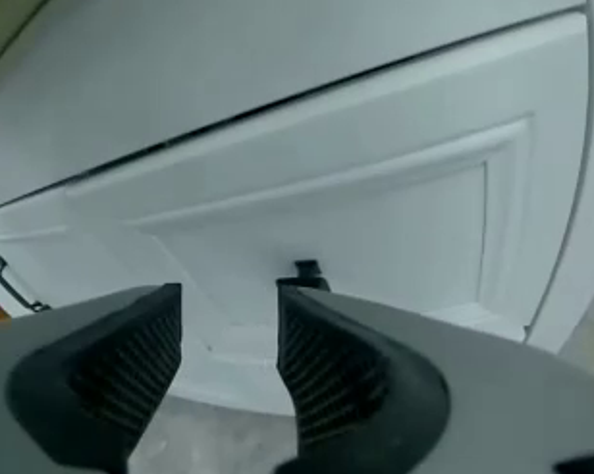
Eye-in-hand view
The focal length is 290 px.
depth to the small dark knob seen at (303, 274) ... 18.6 centimeters.
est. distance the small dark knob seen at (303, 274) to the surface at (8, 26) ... 20.9 centimeters.
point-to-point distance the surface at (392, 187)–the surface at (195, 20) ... 11.0 centimeters.
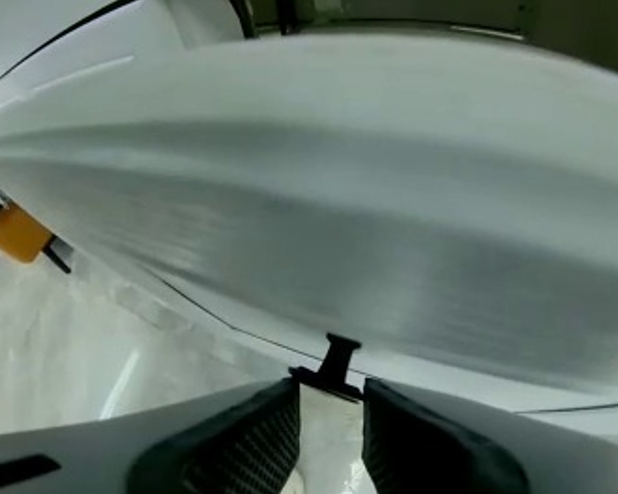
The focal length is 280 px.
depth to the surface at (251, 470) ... 7.9 centimeters.
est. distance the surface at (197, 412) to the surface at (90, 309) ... 105.9 centimeters.
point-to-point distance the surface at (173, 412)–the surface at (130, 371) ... 89.3 centimeters.
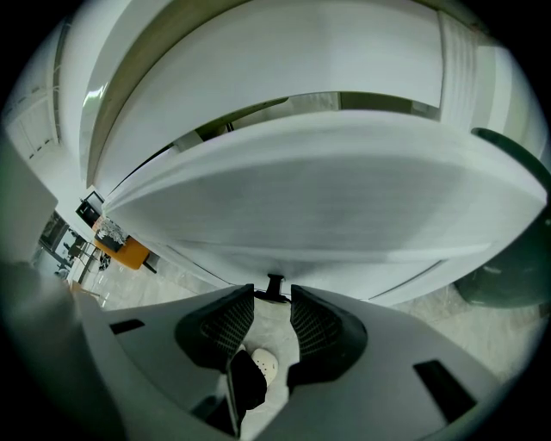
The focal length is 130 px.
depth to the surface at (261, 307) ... 54.0 centimeters.
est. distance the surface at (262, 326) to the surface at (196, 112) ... 69.2 centimeters.
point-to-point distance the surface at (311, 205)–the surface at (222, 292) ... 8.3 centimeters.
